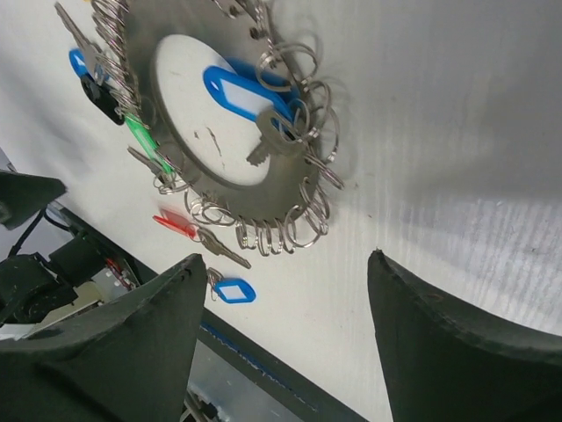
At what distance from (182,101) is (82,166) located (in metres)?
0.254

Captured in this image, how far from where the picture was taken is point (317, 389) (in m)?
0.349

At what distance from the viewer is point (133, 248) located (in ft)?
1.556

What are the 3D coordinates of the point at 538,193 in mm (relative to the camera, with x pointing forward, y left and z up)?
(118, -82, 5)

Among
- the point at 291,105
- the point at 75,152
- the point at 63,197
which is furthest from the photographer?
the point at 63,197

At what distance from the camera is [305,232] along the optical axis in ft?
0.701

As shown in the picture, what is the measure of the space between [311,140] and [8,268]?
1.696 ft

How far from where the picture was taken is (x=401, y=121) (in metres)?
0.135

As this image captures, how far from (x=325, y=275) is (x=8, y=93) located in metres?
0.430

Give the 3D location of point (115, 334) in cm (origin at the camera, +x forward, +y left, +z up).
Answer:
(7.4, 3.2, -2.4)

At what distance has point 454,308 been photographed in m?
0.087

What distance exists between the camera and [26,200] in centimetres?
37.9

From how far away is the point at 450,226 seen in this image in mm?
146

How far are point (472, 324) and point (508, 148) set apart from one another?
66 mm

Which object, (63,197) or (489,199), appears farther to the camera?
(63,197)

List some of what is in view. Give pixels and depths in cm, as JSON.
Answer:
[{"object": "blue-tagged key", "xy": [234, 290], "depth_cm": 32.3}, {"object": "red-tagged key", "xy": [176, 222], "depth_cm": 33.1}]

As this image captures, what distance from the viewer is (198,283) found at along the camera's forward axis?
5.28 inches
